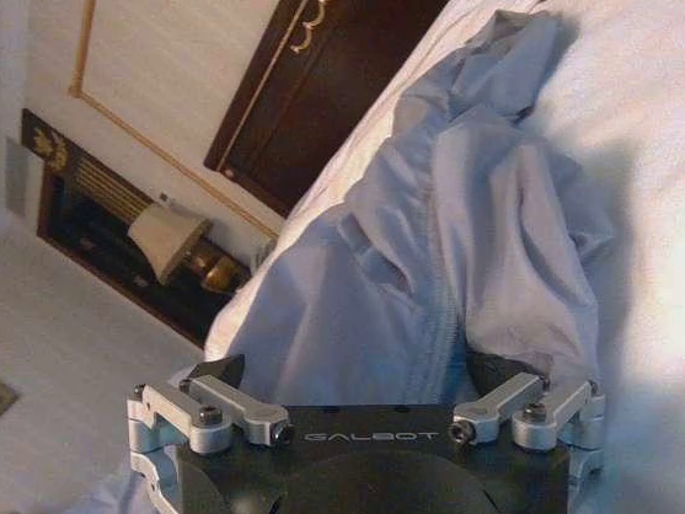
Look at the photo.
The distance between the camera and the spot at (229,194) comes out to two hundred sixty-four centimetres.
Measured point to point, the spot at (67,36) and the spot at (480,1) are two hundred twenty-nine centimetres apart.
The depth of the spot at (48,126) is two hundred seventy-six centimetres.
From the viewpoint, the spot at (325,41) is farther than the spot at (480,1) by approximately one hundred seven centimetres.
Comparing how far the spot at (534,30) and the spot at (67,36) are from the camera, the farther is the spot at (67,36).
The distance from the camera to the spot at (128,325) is three hundred sixty-four centimetres.
